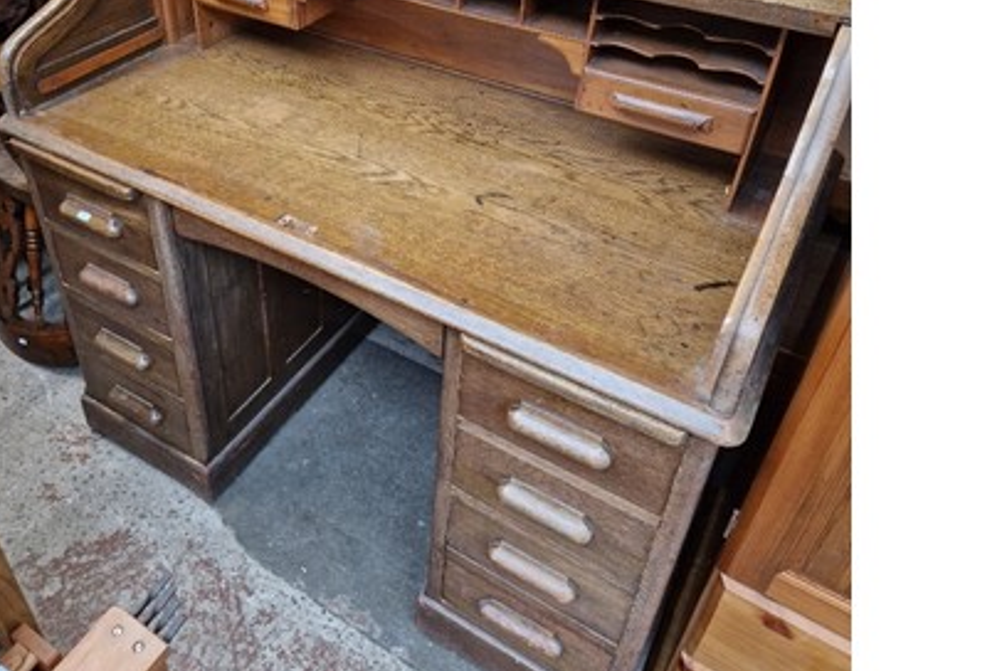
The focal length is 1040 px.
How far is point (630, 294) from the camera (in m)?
1.422
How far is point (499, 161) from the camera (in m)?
1.681
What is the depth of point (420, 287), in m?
1.421
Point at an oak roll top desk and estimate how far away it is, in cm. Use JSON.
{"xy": [445, 176], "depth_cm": 164.7}
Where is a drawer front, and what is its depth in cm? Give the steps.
Pixel: (568, 435)
Edges: (460, 378), (670, 487)
Size in the image = √((670 - 460)² + (487 - 378)²) = 237 px
Real size ≈ 31.7 cm
Distance from the camera = focal length · real size / size in the image = 1040 · 31.7 / 237 = 139.1 cm
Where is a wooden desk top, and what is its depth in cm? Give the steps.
Pixel: (435, 201)
Edges: (13, 119), (731, 289)
Size in the image = √((731 - 13)² + (289 - 119)²) = 738 px
Real size ≈ 113.9 cm
Distance from the camera = focal length · real size / size in the image = 1040 · 113.9 / 738 = 160.5 cm
